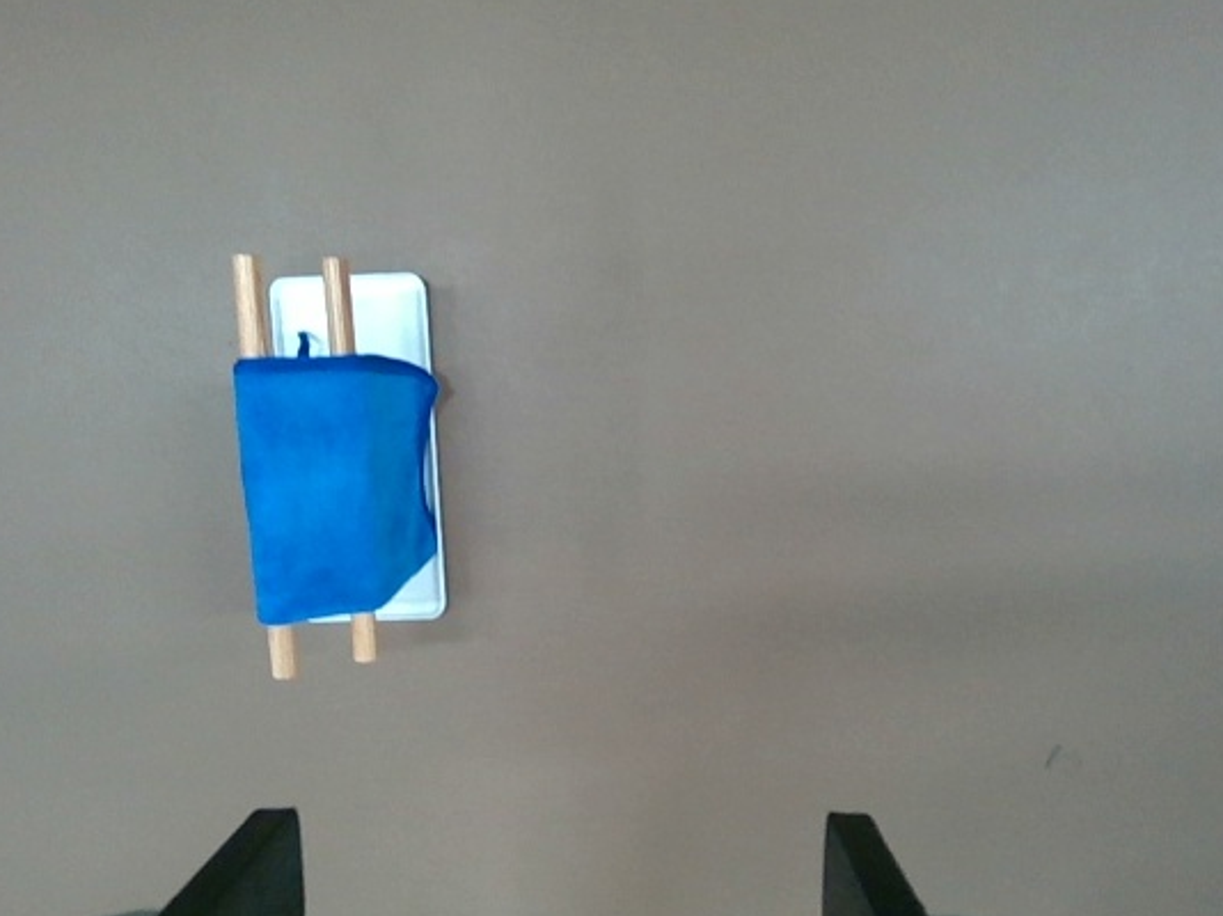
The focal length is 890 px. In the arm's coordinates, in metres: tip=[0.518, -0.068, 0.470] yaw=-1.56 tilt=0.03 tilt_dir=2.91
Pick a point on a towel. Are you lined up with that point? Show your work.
Towel: at (335, 488)
Going straight down, the gripper lands at: (609, 541)
Offset right in the image ≈ -0.157 m
Offset up in the image ≈ 0.049 m
Image right, in the arm's axes = (cos(yaw), sin(yaw)) = (cos(-1.56), sin(-1.56)) = (0.011, -1.000)
Image up, in the arm's axes = (-sin(yaw), cos(yaw)) = (1.000, 0.011)
Move = offset right × image right + offset up × image up = -0.157 × (0.011, -1.000) + 0.049 × (1.000, 0.011) = (0.047, 0.158) m
New position = tip + move = (0.518, -0.068) + (0.047, 0.158) = (0.565, 0.090) m
Length of the move = √(0.047² + 0.158²) = 0.165 m
Lined up (within 0.02 m)? 0.165 ≥ 0.02, so no
